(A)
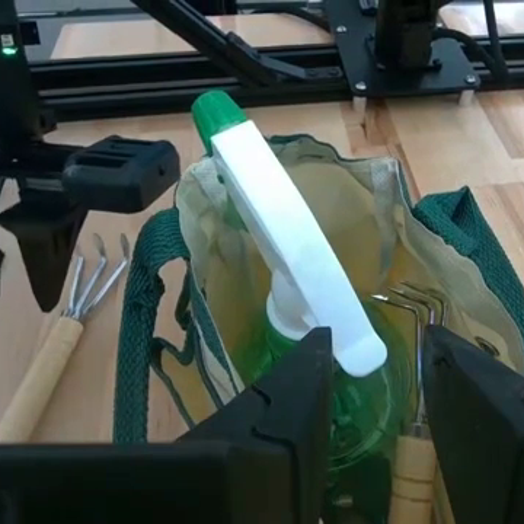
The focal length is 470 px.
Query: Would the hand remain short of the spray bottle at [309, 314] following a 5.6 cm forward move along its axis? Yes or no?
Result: no
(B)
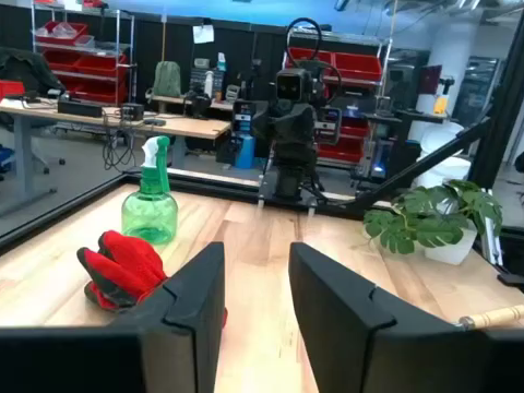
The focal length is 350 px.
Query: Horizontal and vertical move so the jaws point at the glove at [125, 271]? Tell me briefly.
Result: Slide 11.5 cm to the left and 13.7 cm down.
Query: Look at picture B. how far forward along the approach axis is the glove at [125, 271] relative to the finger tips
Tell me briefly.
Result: Approximately 21.8 cm.
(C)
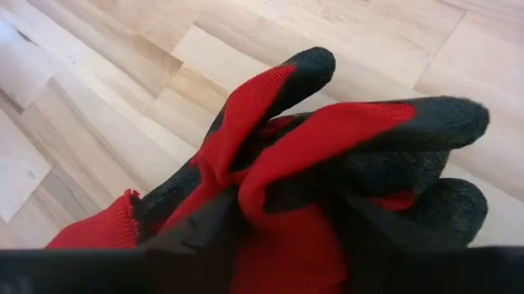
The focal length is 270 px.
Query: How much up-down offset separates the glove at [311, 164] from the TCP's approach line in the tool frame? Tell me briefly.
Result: About 2.7 cm up.
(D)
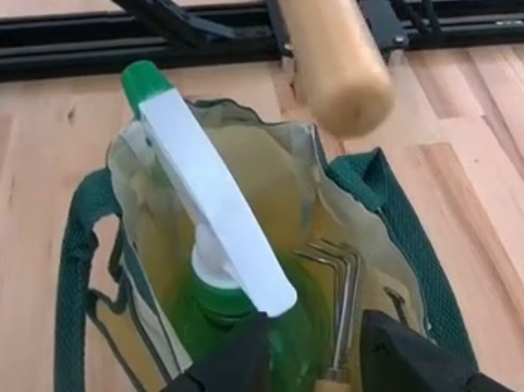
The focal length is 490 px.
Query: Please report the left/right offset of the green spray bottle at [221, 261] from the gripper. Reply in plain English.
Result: For the green spray bottle at [221, 261]: 2.7 cm to the left.
